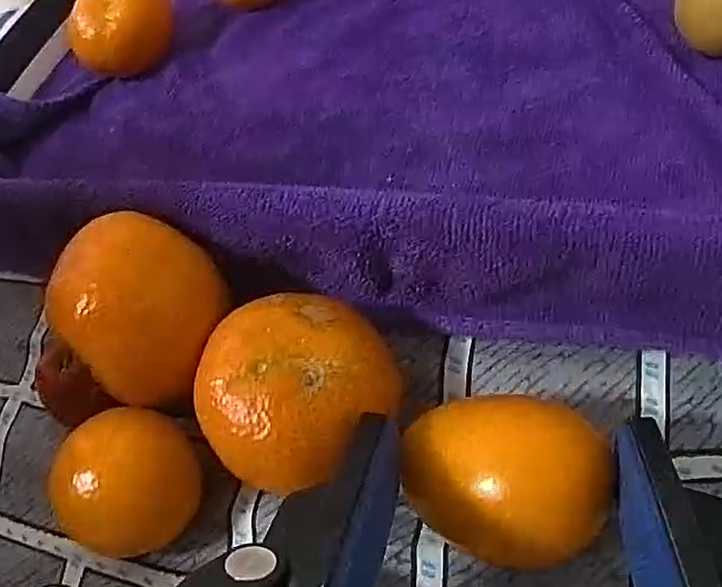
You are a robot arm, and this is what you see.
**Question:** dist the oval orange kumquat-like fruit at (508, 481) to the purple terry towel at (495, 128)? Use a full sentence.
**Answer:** Measured point to point, the oval orange kumquat-like fruit at (508, 481) and the purple terry towel at (495, 128) are 10.6 cm apart.

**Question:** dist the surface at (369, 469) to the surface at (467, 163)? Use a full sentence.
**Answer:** Measured point to point, the surface at (369, 469) and the surface at (467, 163) are 9.8 cm apart.

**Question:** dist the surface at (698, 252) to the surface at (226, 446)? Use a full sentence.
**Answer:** Measured point to point, the surface at (698, 252) and the surface at (226, 446) are 9.5 cm apart.

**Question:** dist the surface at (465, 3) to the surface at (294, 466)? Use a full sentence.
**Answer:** Measured point to point, the surface at (465, 3) and the surface at (294, 466) are 16.1 cm apart.

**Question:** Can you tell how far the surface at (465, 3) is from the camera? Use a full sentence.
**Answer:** The surface at (465, 3) has a depth from the camera of 21.3 cm.

